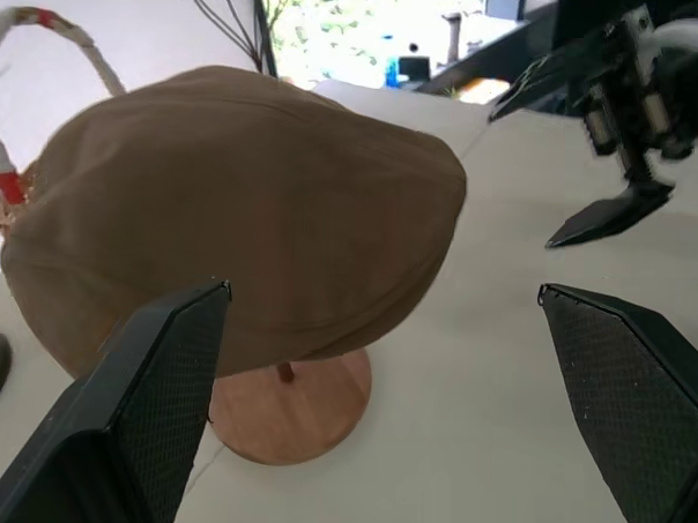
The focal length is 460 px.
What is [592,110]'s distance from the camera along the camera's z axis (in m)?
0.243

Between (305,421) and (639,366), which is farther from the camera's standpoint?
(305,421)

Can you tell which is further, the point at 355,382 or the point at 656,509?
the point at 355,382

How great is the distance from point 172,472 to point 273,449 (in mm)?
275

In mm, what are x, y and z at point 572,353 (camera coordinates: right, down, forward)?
(46, 19, 94)

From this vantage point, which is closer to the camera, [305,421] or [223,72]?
[223,72]

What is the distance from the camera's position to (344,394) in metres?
0.350

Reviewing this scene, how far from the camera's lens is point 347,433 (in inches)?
12.97

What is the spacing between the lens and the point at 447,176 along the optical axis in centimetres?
21.8

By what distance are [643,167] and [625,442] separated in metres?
0.220

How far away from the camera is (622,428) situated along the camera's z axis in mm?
77

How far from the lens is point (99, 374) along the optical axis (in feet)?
0.208

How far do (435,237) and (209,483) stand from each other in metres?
0.241

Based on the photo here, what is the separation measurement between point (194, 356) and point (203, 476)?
0.938ft

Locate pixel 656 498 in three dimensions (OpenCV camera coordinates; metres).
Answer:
(0.046, 0.036, 0.068)

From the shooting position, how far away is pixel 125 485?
61 millimetres

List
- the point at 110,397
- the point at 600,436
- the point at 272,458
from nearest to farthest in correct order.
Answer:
the point at 110,397, the point at 600,436, the point at 272,458

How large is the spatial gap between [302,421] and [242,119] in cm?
23.0

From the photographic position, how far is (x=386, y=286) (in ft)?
0.672

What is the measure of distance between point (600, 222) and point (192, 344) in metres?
0.255

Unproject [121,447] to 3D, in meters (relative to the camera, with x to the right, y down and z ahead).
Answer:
(-0.030, 0.024, 0.058)

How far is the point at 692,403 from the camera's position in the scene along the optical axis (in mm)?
62

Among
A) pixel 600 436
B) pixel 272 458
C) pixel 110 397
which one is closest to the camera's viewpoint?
pixel 110 397
